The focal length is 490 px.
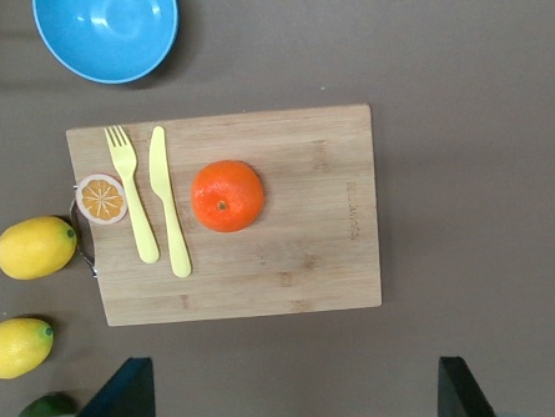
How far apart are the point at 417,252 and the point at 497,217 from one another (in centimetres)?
10.1

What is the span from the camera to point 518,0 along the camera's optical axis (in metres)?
0.470

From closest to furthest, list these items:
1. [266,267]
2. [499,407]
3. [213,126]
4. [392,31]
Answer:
[392,31], [213,126], [266,267], [499,407]

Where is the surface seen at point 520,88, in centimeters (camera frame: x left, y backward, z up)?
(-26.4, -49.4, 13.1)

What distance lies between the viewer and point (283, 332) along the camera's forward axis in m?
0.605

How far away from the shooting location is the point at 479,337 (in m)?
0.583

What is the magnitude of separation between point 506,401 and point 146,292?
0.474 m

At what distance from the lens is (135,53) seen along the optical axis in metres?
0.511

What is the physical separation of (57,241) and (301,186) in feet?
0.887

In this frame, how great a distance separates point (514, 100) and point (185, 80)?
14.15 inches

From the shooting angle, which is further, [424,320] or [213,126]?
[424,320]

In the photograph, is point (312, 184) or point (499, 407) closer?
point (312, 184)

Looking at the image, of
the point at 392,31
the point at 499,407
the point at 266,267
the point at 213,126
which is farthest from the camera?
the point at 499,407

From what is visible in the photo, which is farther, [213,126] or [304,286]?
[304,286]

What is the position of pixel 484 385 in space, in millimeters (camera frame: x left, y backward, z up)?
(-265, -602, -226)

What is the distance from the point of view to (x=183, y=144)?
53.6 centimetres

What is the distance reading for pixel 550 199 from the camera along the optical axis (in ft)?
1.725

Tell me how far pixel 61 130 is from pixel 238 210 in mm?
229

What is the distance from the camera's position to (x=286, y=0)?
19.45 inches

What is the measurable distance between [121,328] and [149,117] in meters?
0.264

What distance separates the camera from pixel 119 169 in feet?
1.786

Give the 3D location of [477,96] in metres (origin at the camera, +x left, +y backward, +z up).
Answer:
(-0.217, -0.502, 0.122)

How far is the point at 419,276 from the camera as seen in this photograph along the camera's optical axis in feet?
1.863
